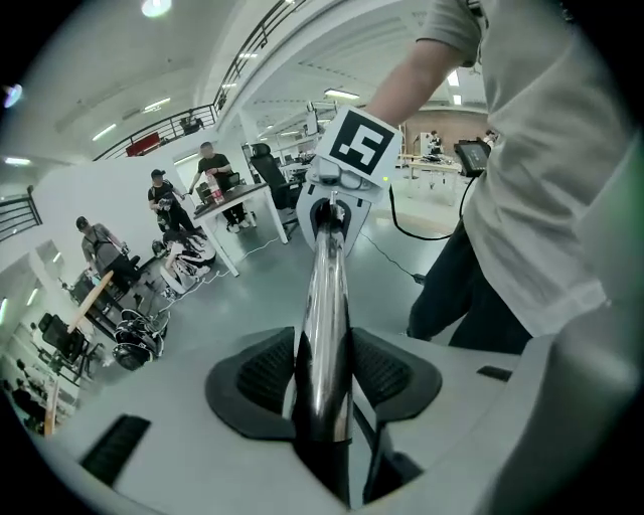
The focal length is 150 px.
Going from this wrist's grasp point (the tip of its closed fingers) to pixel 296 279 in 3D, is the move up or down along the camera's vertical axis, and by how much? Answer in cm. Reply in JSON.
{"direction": "down", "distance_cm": 16.7}

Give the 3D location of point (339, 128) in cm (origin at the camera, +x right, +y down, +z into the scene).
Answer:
(1.7, -12.8, 12.7)

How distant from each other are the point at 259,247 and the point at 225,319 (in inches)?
40.82

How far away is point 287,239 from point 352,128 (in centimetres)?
183.1

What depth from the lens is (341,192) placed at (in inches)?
7.46

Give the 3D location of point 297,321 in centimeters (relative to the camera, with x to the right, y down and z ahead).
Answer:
(-18.1, 47.7, 103.1)

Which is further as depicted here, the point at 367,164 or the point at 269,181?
the point at 269,181

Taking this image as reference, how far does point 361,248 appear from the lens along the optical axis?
1516mm

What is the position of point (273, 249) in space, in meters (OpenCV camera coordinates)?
(-0.611, -0.064, 1.827)

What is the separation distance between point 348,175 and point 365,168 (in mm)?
24

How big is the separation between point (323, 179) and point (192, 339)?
1633 millimetres

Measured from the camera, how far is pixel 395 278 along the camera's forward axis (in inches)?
45.39

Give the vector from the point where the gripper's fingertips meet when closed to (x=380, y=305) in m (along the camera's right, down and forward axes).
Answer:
(0.402, 0.301, 0.891)

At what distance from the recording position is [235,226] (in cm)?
276.6

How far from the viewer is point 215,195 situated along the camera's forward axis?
49.56 inches

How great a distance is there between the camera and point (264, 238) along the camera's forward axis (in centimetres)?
211.4

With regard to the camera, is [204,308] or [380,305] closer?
[380,305]

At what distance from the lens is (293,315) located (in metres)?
1.07

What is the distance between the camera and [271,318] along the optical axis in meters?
1.08

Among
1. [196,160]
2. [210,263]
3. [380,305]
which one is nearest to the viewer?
[380,305]

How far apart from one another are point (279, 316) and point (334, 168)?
113.8 cm

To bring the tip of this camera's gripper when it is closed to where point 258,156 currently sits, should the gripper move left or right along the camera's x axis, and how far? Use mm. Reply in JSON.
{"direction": "left", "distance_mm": 742}

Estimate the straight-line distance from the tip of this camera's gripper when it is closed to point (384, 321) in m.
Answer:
0.97

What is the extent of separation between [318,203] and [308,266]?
128.7 centimetres

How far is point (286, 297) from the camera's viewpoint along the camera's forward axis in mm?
1222

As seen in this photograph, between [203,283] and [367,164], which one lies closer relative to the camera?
[367,164]

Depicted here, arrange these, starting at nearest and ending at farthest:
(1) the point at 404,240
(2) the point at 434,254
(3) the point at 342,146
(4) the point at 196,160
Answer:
(3) the point at 342,146 → (2) the point at 434,254 → (1) the point at 404,240 → (4) the point at 196,160
